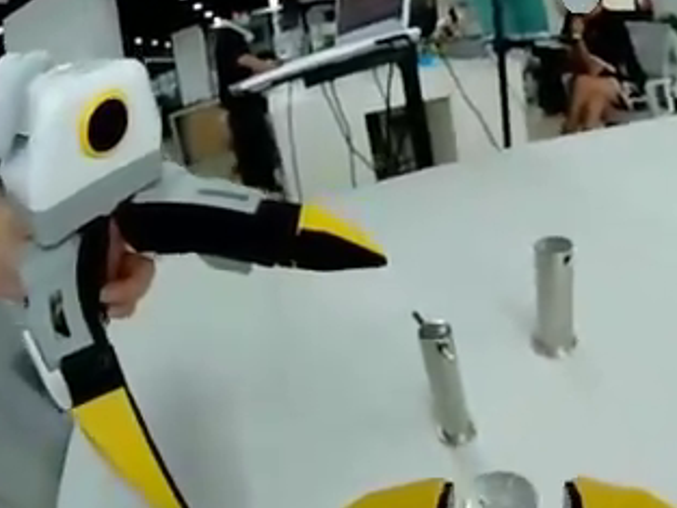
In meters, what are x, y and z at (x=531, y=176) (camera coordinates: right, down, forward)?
(0.209, -0.089, 0.471)

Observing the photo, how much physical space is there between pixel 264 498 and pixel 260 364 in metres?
0.106

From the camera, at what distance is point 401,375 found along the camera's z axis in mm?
245

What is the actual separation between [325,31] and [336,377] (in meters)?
4.472

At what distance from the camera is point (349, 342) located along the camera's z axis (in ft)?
0.938

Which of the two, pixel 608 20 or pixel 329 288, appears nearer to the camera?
pixel 329 288

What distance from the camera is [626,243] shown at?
300mm

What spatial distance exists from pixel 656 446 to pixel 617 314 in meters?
0.102

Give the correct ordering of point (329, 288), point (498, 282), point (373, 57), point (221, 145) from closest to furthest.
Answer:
point (498, 282) < point (329, 288) < point (373, 57) < point (221, 145)

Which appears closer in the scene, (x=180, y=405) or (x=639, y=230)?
(x=180, y=405)

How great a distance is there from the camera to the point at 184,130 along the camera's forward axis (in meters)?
4.591

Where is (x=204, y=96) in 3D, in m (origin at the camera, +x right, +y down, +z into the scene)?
(-1.496, -1.615, 4.512)

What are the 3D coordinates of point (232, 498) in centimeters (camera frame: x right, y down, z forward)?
(-6.0, 11.5, 19.9)

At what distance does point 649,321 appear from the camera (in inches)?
8.60

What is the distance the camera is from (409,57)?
774 millimetres

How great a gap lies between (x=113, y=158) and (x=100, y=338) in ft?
0.238

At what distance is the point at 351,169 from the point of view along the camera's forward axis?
6.314ft

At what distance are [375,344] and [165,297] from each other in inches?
9.76

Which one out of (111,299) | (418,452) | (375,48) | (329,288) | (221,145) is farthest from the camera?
(221,145)

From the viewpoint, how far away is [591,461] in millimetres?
157

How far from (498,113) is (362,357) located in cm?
198.1

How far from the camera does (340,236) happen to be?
21.8 centimetres

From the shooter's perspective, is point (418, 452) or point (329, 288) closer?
point (418, 452)
